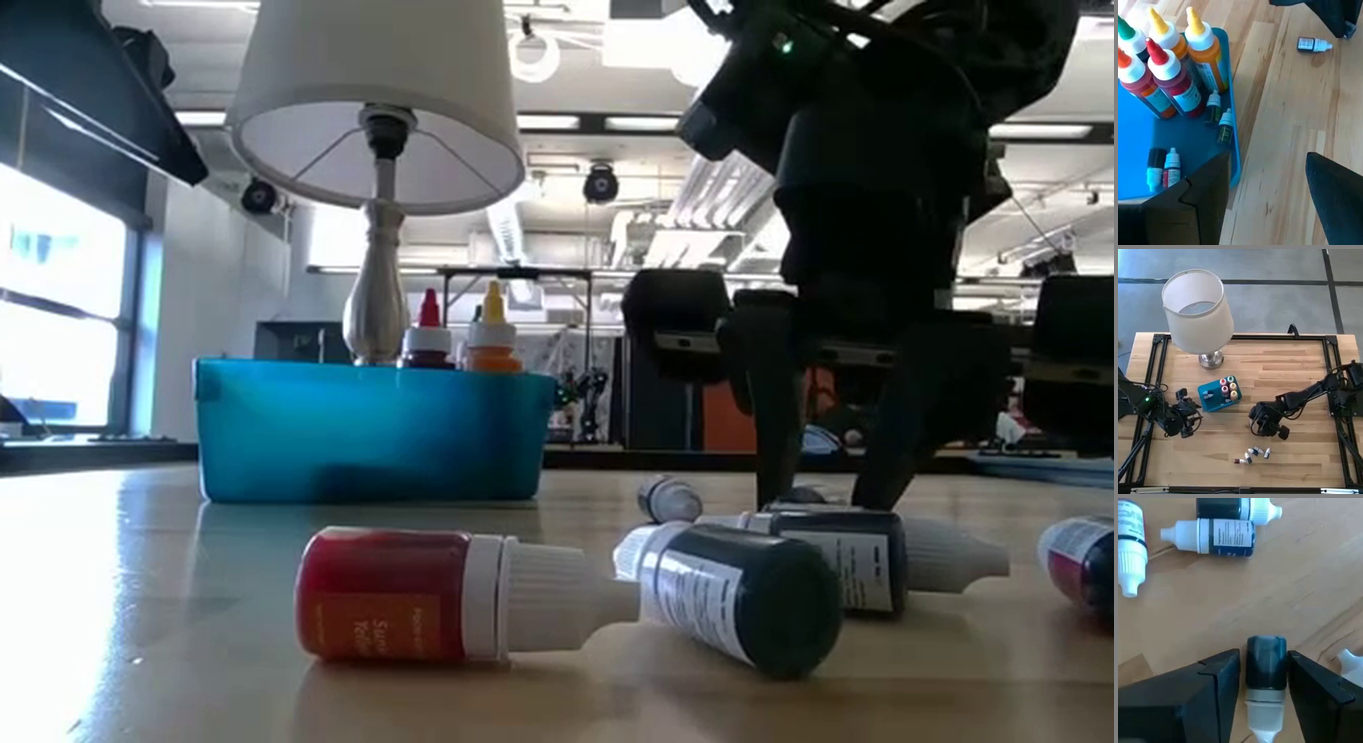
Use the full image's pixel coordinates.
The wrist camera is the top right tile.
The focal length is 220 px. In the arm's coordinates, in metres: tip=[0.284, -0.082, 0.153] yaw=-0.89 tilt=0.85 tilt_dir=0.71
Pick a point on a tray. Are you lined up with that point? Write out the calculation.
Tray: at (1129, 163)
Going straight down, the gripper lands at: (1267, 206)
Gap right in the picture ≈ -0.144 m
Gap up in the picture ≈ 0.038 m
Picture right, in the arm's axes = (cos(yaw), sin(yaw)) = (cos(-0.89), sin(-0.89)) = (0.629, -0.777)
Picture up, in the arm's axes = (-sin(yaw), cos(yaw)) = (0.777, 0.629)
Move = gap right * picture right + gap up * picture up = -0.144 * (0.629, -0.777) + 0.038 * (0.777, 0.629) = (-0.061, 0.136) m
New position = tip + move = (0.284, -0.082) + (-0.061, 0.136) = (0.223, 0.054) m
Length of the move = sqrt((-0.061)^2 + 0.136^2) = 0.149 m
Lined up (within 0.02 m)? 0.149 >= 0.02, so no
